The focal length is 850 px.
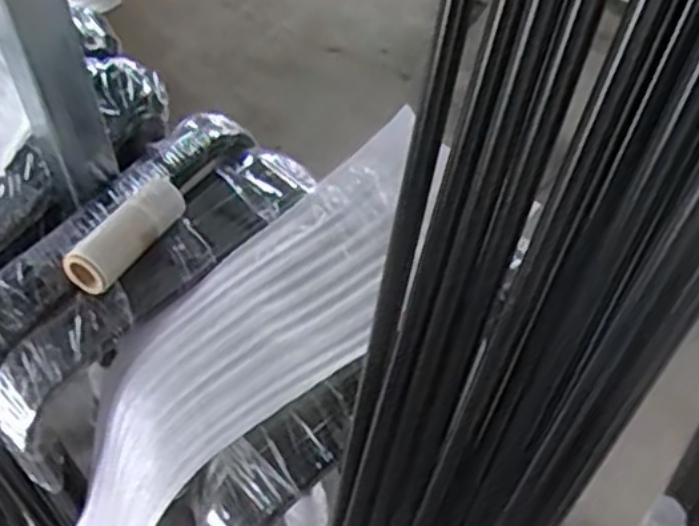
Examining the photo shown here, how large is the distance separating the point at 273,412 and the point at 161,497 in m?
0.086

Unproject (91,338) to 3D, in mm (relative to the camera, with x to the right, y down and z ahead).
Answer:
(-187, 55, 612)

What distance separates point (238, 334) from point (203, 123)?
23.2cm

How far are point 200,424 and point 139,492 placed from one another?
0.058 meters

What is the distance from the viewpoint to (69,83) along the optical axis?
658 mm

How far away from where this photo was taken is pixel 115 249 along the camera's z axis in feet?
2.062

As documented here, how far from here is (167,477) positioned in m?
0.531

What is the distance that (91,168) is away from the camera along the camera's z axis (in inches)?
27.93

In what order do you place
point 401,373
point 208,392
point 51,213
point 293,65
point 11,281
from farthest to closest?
point 293,65 → point 51,213 → point 11,281 → point 208,392 → point 401,373

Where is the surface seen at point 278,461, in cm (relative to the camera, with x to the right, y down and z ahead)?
(-4.7, 13.2, 56.6)

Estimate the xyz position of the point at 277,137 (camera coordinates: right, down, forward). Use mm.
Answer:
(-181, -315, 2135)

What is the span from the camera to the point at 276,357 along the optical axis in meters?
0.579

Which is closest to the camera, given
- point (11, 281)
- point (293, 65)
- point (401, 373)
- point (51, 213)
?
point (401, 373)

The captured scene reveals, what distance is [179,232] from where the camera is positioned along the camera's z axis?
67.3 cm

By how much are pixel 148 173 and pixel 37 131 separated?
0.096 metres

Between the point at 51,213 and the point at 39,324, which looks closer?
the point at 39,324

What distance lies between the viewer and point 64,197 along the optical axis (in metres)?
0.701

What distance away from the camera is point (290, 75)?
2.147 m

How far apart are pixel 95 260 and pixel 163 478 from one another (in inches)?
6.94

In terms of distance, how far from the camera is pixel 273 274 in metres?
0.635

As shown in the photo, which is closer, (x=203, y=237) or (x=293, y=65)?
(x=203, y=237)

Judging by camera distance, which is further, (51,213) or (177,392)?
(51,213)

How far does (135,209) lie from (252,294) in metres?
0.111
